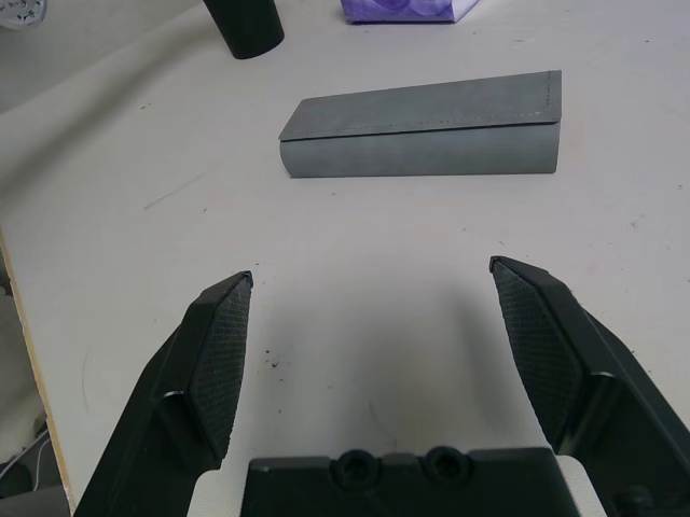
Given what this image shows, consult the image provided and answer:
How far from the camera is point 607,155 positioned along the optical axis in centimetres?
20.7

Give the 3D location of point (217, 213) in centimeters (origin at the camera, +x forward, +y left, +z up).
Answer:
(27.3, 7.8, 2.9)

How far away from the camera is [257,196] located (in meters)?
0.27

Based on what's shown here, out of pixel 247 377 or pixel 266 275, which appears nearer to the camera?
pixel 247 377

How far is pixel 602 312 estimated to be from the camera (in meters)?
0.15

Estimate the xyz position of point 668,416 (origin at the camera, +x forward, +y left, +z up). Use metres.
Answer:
(0.069, -0.054, -0.026)

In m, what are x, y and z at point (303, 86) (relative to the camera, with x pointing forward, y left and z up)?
(0.356, 0.030, 0.145)

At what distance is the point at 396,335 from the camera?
178mm

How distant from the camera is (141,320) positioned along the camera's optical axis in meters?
0.23

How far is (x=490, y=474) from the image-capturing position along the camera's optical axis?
0.06 metres

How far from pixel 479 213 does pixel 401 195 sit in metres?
0.04

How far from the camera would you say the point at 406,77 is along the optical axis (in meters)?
0.32

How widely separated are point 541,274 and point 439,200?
117 mm

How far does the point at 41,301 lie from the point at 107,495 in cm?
25.8

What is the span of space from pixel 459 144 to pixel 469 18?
0.646 ft

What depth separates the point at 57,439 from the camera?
0.19m

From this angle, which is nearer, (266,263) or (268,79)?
(266,263)

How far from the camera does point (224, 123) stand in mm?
355

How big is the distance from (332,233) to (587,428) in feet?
0.54

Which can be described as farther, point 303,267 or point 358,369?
point 303,267

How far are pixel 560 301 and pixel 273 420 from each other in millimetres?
117

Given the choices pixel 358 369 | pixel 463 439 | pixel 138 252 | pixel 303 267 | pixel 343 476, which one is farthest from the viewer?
pixel 138 252

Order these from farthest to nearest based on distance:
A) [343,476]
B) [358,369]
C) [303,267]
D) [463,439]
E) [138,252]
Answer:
[138,252], [303,267], [358,369], [463,439], [343,476]
